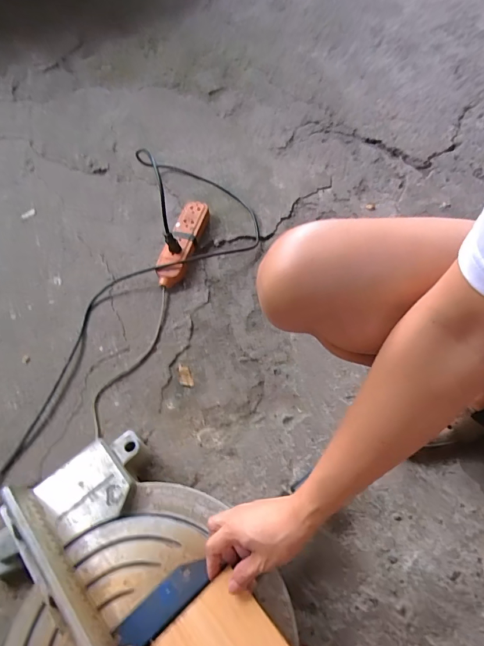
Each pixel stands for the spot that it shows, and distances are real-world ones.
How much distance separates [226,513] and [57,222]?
72.0cm

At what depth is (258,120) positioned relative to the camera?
1012mm

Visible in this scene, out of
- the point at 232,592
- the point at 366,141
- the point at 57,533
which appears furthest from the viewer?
the point at 366,141

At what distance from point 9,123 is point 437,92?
3.855 ft

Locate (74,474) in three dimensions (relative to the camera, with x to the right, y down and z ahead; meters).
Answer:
(-0.228, 0.205, 0.526)

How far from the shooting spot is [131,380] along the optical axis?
68.3 centimetres

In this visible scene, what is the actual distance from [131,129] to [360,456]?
965mm

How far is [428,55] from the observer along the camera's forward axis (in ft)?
3.74

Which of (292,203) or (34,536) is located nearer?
(34,536)

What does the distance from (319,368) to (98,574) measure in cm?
44.1

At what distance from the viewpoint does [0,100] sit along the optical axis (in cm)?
112.9

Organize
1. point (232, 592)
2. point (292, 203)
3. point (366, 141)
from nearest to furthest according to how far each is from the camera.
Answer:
point (232, 592) < point (292, 203) < point (366, 141)

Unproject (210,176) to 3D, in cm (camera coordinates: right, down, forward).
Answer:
(-7.3, -34.3, 90.9)

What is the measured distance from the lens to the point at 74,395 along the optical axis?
0.67 meters

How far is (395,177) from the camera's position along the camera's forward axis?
2.967ft

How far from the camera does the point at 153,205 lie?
854mm

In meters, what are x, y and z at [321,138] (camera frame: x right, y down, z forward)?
(0.203, -0.469, 0.984)

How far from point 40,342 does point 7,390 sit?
97 millimetres

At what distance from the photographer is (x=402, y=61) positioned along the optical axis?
3.711 ft

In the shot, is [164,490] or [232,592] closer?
[232,592]

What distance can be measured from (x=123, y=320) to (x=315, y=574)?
1.713 feet

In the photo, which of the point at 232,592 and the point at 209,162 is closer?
the point at 232,592

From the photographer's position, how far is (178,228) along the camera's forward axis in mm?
807
